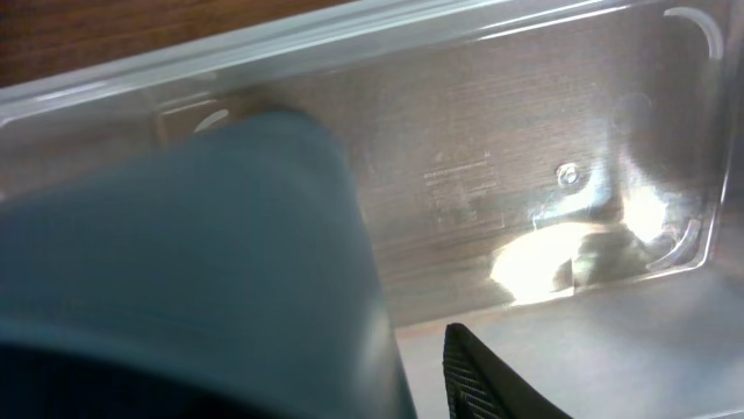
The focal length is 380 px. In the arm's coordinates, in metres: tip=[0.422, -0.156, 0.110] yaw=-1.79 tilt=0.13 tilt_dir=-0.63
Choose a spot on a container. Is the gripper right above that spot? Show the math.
Container: pixel (530, 116)
Spot straight below the gripper: (359, 201)
Gap right in the image ≈ 0.088 m
Gap up in the image ≈ 0.046 m
Image right, in the arm's axes = (cos(yaw), sin(yaw)) = (cos(-1.79), sin(-1.79)) = (-0.217, -0.976)
Image up, in the arm's axes = (-sin(yaw), cos(yaw)) = (0.976, -0.217)
Move = gap right × image right + gap up × image up = 0.088 × (-0.217, -0.976) + 0.046 × (0.976, -0.217) = (0.026, -0.096) m
Goal = tip + move = (0.422, -0.156) + (0.026, -0.096) = (0.448, -0.252) m
Length of the move = √(0.026² + (-0.096)²) = 0.099 m
Lined up (within 0.02 m)? 0.099 ≥ 0.02, so no
